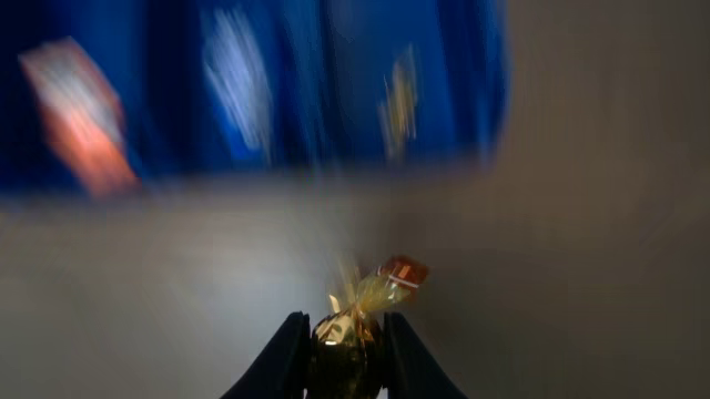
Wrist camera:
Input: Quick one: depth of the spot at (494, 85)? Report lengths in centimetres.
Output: Its depth is about 25.7 centimetres.
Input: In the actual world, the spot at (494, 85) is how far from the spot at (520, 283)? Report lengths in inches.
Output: ~5.4 inches
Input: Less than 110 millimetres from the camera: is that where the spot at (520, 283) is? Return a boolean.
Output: false
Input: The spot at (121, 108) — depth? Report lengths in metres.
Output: Depth: 0.225 metres.
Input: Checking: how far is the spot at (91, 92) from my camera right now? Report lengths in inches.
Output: That's 8.8 inches.
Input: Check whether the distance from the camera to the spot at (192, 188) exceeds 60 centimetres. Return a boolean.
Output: false
